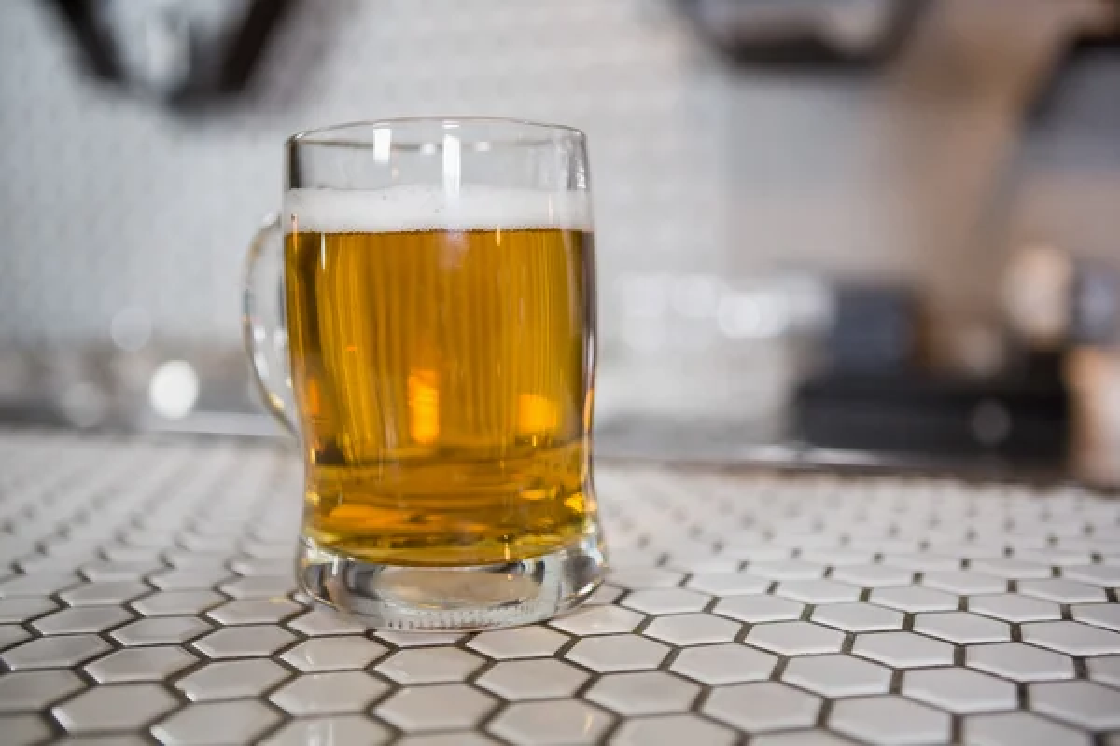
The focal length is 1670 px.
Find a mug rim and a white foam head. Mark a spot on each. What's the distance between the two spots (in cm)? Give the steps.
Mug rim: at (432, 120), depth: about 43.2 cm
White foam head: at (434, 211), depth: about 43.2 cm
Gap across the image: about 2.4 cm
Depth gap = 43.2 - 43.2 = 0.0 cm
Distance = sqrt(gap across the image^2 + depth gap^2) = sqrt(2.4^2 + 0.0^2) = 2.4 cm
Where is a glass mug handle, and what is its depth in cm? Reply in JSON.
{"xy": [267, 321], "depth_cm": 49.1}
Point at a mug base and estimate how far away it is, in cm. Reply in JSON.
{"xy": [450, 588], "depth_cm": 42.0}
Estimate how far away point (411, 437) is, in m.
0.436
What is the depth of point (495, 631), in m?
0.414
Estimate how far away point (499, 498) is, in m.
0.433
